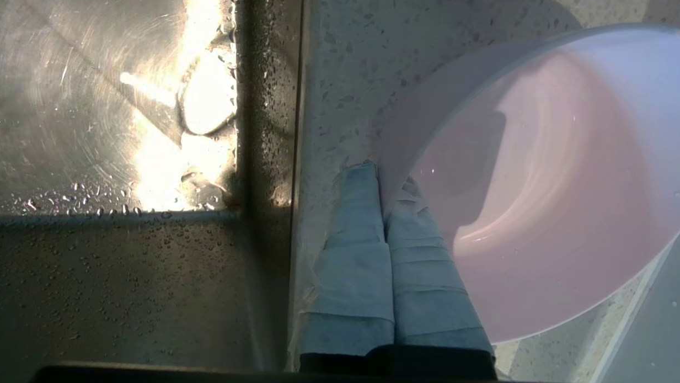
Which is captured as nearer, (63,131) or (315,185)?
(315,185)

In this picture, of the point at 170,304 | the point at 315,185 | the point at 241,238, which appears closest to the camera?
the point at 315,185

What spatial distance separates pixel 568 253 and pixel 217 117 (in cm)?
31.4

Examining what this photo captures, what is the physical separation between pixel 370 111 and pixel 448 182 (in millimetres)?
59

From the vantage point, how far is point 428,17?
0.146 metres

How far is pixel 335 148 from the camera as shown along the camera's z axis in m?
0.156

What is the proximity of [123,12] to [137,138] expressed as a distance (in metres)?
0.110

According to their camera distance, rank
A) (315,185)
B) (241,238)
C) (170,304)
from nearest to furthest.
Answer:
(315,185) < (170,304) < (241,238)

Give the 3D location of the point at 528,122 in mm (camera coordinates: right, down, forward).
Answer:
(92, -33, 173)

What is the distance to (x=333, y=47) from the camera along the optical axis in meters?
0.143

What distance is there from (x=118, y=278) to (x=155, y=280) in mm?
29

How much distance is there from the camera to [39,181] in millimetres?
337

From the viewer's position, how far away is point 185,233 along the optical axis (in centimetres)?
36.1

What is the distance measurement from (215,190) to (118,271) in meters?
0.117

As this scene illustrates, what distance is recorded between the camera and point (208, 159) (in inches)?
14.46

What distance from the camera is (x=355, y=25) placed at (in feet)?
0.466

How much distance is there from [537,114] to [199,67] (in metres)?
0.292

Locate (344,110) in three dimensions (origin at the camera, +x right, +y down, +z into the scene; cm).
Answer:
(0.2, -3.4, 15.2)

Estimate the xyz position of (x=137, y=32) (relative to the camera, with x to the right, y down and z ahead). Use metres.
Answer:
(-0.179, -0.140, 0.317)

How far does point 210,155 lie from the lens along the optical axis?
1.203ft

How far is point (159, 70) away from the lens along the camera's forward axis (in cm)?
33.1

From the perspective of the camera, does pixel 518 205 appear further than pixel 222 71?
No
